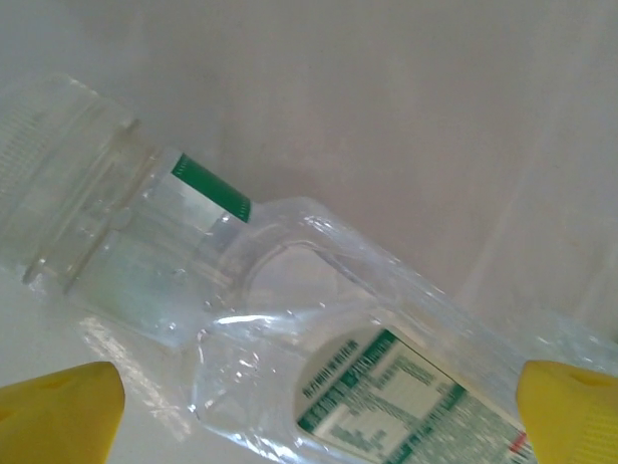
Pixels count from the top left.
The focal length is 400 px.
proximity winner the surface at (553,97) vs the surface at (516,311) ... surface at (553,97)
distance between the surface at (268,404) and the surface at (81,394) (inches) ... 1.5
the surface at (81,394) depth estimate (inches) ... 3.2
